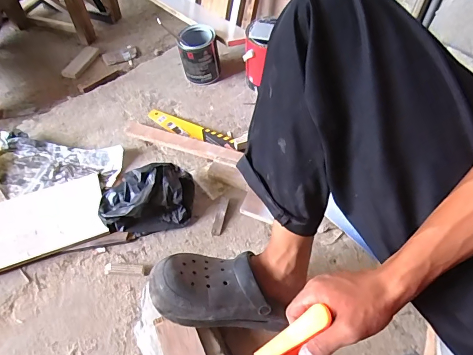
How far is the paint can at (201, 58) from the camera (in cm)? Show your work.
Edge pixels: (194, 24), (203, 84)
Physical span: about 17.7 cm
Apparent span = sqrt((203 - 194)^2 + (84 - 24)^2) = 61 px
Focal length: about 360 px
Distance = focal length * physical span / apparent span = 360 * 17.7 / 61 = 104.5 cm
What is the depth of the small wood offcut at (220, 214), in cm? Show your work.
Edge pixels: (225, 197), (214, 236)
Physical span: about 8.9 cm
Apparent span = sqrt((225 - 214)^2 + (236 - 197)^2) = 41 px
Distance = focal length * physical span / apparent span = 360 * 8.9 / 41 = 78.1 cm
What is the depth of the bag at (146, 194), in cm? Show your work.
Edge pixels: (100, 201), (193, 201)
Physical span: about 19.8 cm
Apparent span = 193 - 100 = 93 px
Distance = focal length * physical span / apparent span = 360 * 19.8 / 93 = 76.6 cm
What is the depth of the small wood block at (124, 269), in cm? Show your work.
Edge pixels: (104, 268), (145, 270)
Physical span: about 8.1 cm
Apparent span = sqrt((145 - 104)^2 + (270 - 268)^2) = 41 px
Distance = focal length * physical span / apparent span = 360 * 8.1 / 41 = 71.1 cm
